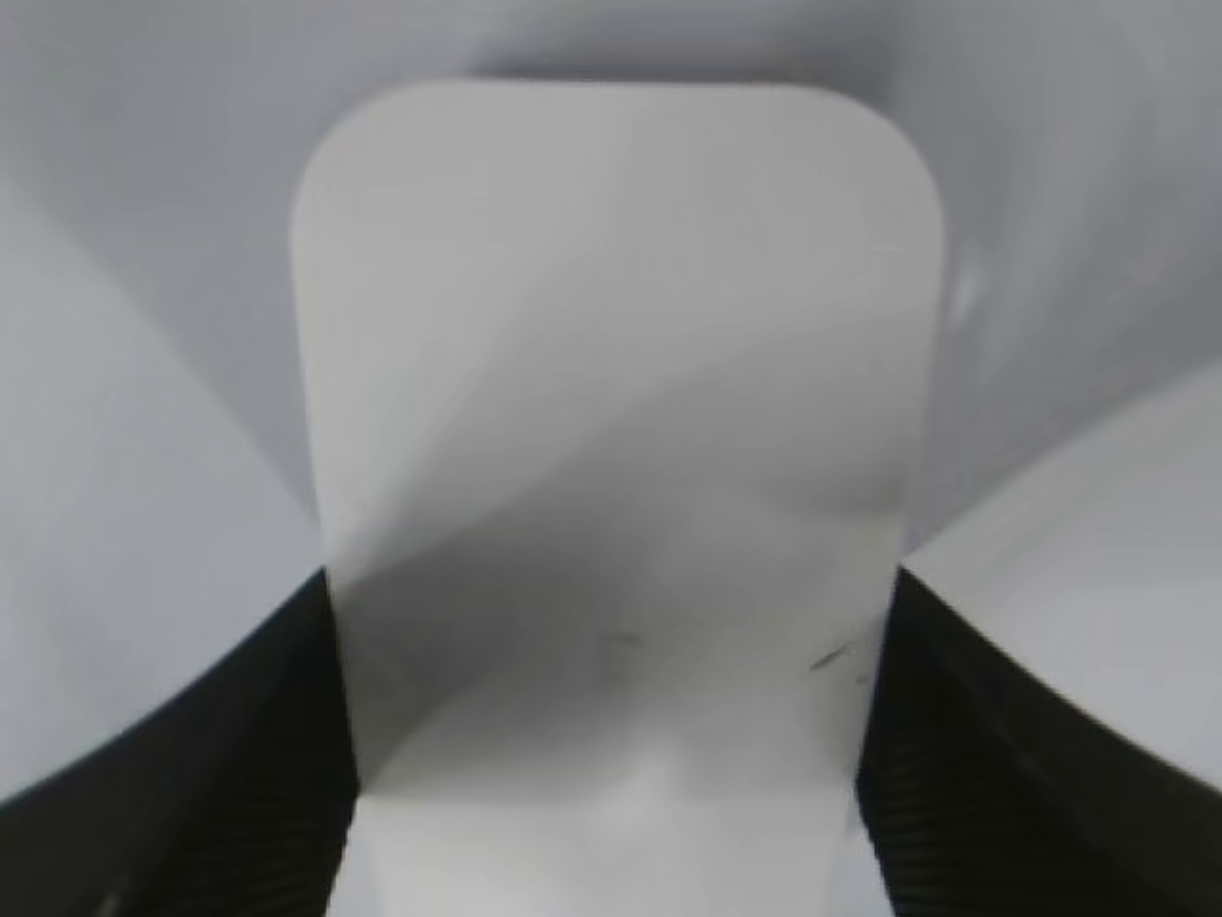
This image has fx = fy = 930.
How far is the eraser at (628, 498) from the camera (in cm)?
9.4
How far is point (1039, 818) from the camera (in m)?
0.069
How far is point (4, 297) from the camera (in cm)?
11.8
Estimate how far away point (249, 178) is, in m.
0.109
